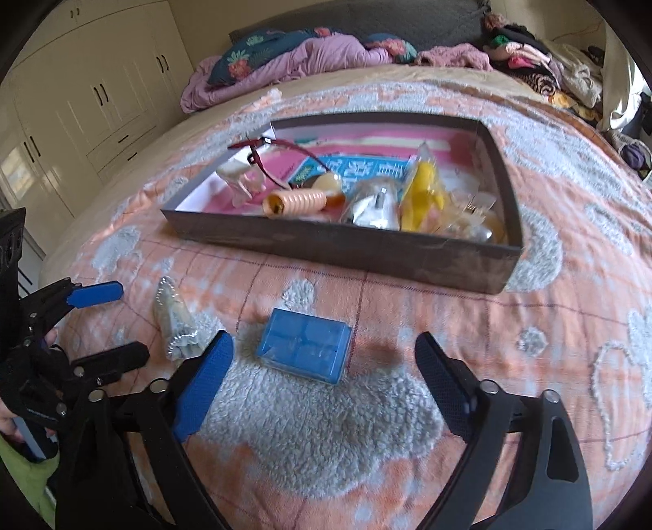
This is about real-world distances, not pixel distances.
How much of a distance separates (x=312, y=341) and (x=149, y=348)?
0.470 ft

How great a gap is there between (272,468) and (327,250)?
13.2cm

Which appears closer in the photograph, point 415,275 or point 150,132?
point 415,275

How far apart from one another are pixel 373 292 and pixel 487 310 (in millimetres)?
71

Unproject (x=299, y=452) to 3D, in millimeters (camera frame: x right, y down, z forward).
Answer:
(-12, 93, 100)

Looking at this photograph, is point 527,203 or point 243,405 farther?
point 527,203

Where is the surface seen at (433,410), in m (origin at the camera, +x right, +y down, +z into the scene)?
(0.054, 0.070, 0.100)

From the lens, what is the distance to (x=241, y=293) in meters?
0.169

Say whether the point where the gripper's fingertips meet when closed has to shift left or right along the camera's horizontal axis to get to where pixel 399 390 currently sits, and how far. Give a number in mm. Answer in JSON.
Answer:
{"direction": "right", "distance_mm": 37}

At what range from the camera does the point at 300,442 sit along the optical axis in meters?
0.104

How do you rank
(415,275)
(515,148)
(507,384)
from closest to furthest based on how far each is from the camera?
(507,384) < (415,275) < (515,148)

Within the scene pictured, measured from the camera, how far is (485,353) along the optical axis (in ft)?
0.354

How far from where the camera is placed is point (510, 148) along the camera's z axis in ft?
0.751

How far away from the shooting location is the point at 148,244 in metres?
0.248

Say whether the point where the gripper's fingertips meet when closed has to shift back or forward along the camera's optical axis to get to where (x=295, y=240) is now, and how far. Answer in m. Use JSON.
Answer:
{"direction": "forward", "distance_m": 0.034}

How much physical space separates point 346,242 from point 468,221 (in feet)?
0.246

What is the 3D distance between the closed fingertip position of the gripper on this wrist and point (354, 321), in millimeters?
21

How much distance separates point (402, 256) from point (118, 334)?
253 mm

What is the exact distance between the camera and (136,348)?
111 millimetres

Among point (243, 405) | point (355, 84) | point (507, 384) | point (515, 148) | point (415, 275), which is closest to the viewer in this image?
point (507, 384)

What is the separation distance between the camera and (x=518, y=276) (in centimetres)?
12.6

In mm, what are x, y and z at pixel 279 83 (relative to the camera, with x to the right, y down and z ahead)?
(-261, -1072, 1155)

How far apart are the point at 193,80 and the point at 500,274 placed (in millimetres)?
1932

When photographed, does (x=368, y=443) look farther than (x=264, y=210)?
No

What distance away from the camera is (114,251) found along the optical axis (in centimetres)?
27.2

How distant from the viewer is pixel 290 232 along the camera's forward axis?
0.157 m

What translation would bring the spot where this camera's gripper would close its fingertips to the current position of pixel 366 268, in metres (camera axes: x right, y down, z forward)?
(0.026, -0.036, 0.027)
